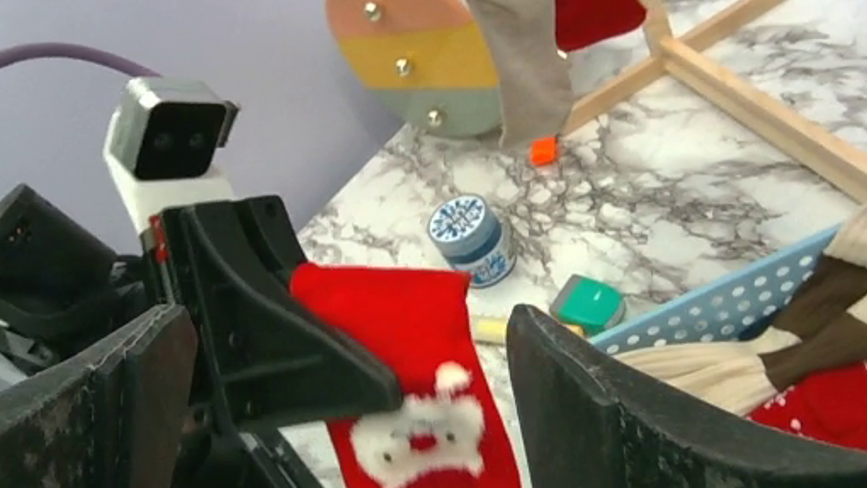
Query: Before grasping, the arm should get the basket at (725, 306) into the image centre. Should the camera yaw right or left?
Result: right
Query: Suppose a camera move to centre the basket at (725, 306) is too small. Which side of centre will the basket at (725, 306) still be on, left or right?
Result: right
